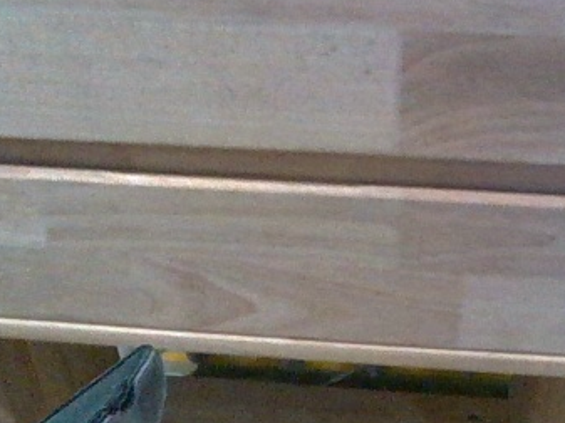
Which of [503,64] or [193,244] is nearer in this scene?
[503,64]

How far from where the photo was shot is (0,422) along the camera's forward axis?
69.6 cm

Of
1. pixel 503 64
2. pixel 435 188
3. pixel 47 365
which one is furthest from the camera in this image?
pixel 47 365

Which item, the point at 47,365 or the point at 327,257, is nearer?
the point at 327,257

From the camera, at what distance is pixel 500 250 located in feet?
1.430

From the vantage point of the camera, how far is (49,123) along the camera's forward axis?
0.452 metres

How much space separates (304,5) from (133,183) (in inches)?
6.66

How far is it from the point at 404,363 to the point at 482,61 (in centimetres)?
23.7

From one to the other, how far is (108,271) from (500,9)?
326 millimetres

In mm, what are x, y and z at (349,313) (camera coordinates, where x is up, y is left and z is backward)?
(-74, -50, -486)

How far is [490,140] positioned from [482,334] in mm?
156

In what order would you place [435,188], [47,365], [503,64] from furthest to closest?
[47,365], [435,188], [503,64]

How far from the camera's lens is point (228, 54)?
0.402 metres

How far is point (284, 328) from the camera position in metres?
0.505

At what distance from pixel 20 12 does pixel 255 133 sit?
0.497ft

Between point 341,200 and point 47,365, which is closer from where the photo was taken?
point 341,200

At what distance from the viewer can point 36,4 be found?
1.345ft

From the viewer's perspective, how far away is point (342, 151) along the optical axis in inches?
16.62

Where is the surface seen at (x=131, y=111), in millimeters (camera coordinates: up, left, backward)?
(62, 93, -435)

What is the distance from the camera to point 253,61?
0.402 m

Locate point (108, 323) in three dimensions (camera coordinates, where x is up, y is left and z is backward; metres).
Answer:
(-0.087, 0.133, -0.535)

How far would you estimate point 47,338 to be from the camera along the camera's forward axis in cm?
55.3

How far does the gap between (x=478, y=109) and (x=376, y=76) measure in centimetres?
6.4
